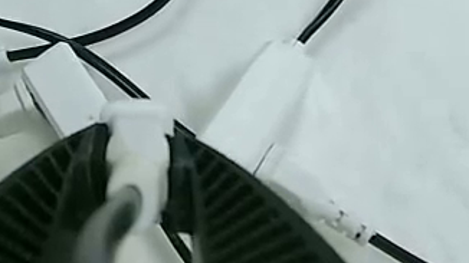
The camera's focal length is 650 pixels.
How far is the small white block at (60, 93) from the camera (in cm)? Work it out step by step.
Physical size ≈ 2.0 cm
Edges: (40, 107), (88, 75)
Apparent size = sqrt((88 - 40)^2 + (107 - 75)^2) = 58 px
Depth = focal length * physical size / apparent size = 650 * 2.0 / 58 = 22.4 cm
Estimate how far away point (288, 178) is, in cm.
20.1
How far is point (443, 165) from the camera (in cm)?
20.8
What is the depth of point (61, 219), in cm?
10.6
